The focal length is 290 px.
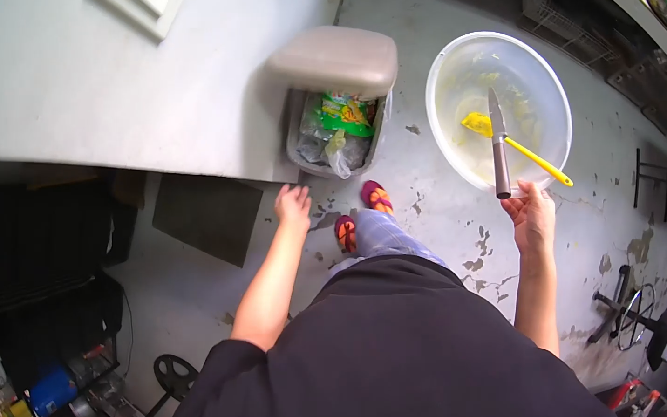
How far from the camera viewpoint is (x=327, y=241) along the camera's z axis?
136.5cm

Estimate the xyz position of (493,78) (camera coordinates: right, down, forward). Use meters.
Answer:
(0.282, -0.230, 0.410)

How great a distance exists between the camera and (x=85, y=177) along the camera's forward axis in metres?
1.186

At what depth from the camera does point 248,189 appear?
133.5cm

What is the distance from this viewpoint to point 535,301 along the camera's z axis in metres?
0.299

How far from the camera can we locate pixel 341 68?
0.439 metres

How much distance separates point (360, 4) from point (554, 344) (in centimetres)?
164.7

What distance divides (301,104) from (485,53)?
51.8cm

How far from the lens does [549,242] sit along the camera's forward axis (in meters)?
0.295

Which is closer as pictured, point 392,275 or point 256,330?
point 392,275

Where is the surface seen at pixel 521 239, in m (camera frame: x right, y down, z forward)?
(0.259, 0.043, 0.331)

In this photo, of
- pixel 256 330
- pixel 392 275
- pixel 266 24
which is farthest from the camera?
pixel 266 24

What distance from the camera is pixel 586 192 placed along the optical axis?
1296 mm

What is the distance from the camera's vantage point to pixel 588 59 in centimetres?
113.9

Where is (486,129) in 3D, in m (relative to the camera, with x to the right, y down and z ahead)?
(0.250, -0.129, 0.406)

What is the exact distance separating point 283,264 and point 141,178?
1.532 metres

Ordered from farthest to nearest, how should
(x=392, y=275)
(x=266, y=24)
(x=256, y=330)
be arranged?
(x=266, y=24)
(x=256, y=330)
(x=392, y=275)

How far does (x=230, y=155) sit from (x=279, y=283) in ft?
0.801

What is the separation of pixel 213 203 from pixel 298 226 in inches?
41.51

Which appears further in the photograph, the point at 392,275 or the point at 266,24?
the point at 266,24

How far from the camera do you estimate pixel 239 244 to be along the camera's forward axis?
1448mm

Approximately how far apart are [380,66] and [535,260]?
0.408 meters
